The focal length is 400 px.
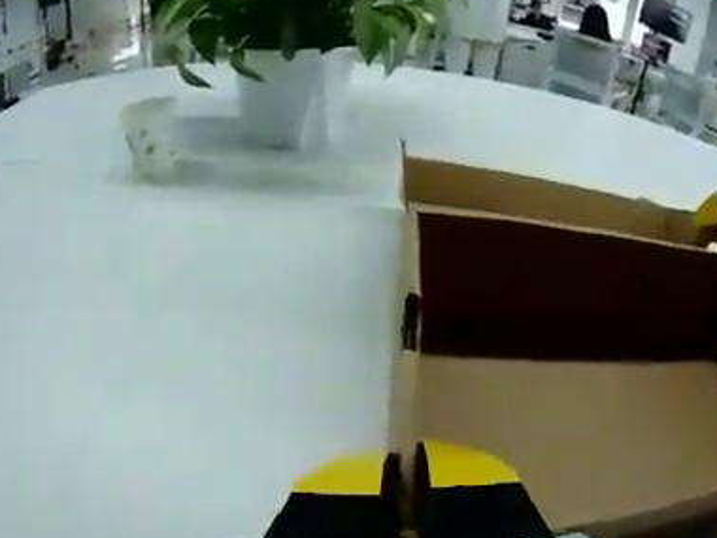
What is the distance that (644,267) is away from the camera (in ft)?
0.654

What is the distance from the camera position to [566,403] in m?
0.201

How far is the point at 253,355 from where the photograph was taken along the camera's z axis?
0.241m

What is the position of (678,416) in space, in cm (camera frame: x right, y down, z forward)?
(20.6, 9.7, 18.5)

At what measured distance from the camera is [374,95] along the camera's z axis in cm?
68.3

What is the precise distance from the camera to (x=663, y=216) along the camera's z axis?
327 mm

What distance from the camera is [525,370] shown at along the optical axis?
22.0cm

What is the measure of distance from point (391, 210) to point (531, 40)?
9.484 feet

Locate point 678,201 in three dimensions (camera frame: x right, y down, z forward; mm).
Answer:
(476, -105, 452)

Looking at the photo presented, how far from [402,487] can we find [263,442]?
0.393ft

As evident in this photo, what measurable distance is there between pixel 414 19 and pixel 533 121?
13.17 inches

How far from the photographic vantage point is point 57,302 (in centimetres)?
26.5

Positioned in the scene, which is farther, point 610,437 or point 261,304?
point 261,304

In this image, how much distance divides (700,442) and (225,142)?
0.586 metres

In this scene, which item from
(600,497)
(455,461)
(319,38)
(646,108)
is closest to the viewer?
(455,461)

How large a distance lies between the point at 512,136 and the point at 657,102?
2.642m

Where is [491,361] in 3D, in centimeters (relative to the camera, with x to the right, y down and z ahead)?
(7.9, 5.6, 22.6)

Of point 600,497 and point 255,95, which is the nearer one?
point 600,497

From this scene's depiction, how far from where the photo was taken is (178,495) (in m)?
0.168

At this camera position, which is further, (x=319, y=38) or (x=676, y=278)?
(x=319, y=38)

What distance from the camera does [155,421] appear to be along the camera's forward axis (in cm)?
19.9

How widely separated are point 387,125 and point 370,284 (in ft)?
1.128

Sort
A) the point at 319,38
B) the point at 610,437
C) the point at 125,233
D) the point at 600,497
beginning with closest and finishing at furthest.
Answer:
the point at 600,497 → the point at 610,437 → the point at 125,233 → the point at 319,38
